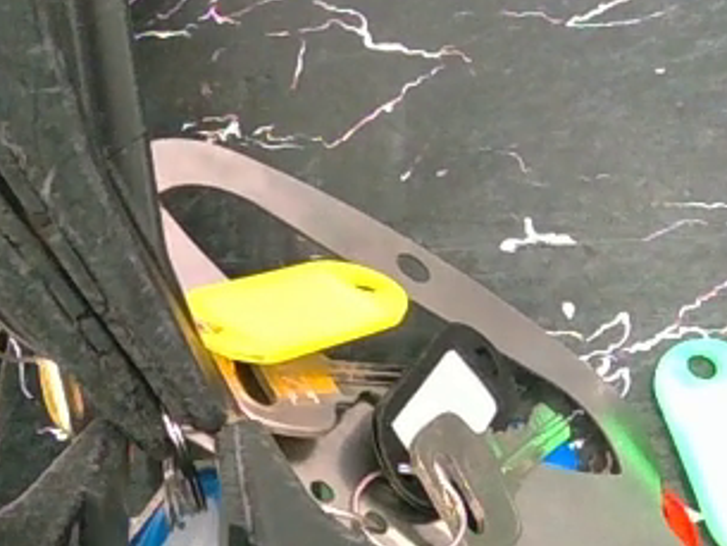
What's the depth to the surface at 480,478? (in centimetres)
approx. 17.6 centimetres
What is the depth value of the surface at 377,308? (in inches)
approx. 6.9 inches
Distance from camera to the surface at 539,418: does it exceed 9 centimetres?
yes
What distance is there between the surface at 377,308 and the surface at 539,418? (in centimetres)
approx. 4.7 centimetres
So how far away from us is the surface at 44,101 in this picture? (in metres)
approx. 0.113 metres
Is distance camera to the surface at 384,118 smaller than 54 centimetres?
yes
